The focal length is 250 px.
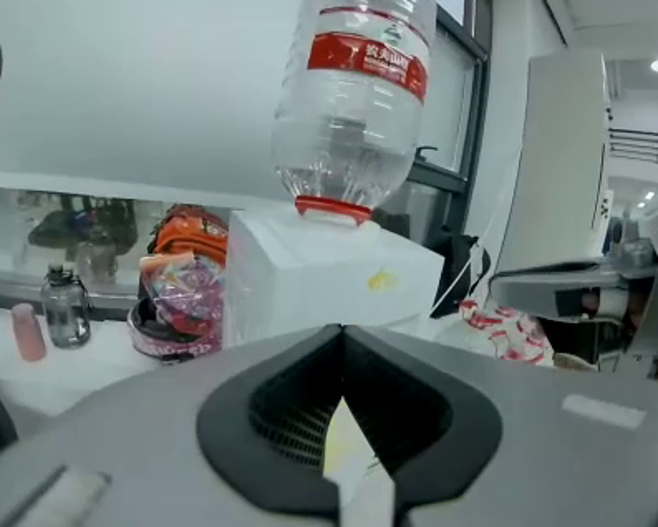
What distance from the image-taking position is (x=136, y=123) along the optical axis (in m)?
0.545

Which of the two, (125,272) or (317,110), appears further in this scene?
(125,272)

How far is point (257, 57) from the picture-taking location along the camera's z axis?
0.614 metres

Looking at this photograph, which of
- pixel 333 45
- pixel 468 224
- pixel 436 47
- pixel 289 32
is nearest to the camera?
pixel 333 45

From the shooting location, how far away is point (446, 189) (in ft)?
4.204

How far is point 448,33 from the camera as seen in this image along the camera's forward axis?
0.859 metres

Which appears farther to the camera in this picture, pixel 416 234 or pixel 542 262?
pixel 416 234

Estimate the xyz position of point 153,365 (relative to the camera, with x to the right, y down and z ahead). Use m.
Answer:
(-0.429, 0.267, 0.549)

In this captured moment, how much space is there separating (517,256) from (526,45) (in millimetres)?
1181

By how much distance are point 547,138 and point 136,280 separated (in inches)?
72.31

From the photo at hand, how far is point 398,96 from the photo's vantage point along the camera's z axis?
0.275 meters

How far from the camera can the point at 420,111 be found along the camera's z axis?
31.6cm

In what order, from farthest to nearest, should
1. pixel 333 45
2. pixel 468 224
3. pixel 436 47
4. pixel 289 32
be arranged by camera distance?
pixel 468 224
pixel 436 47
pixel 289 32
pixel 333 45

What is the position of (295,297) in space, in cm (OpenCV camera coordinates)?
(-3.4, 3.6, 26.2)

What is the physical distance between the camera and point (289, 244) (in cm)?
28.8

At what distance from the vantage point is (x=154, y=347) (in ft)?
1.780

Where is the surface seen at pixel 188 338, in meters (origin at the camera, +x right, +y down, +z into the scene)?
(-0.326, 0.185, 0.550)

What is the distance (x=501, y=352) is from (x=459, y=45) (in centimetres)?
147.5

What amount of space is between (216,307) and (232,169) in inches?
17.27

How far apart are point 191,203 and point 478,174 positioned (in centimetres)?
141.3

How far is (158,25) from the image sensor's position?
44.2cm

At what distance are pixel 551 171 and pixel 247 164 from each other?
52.96 inches
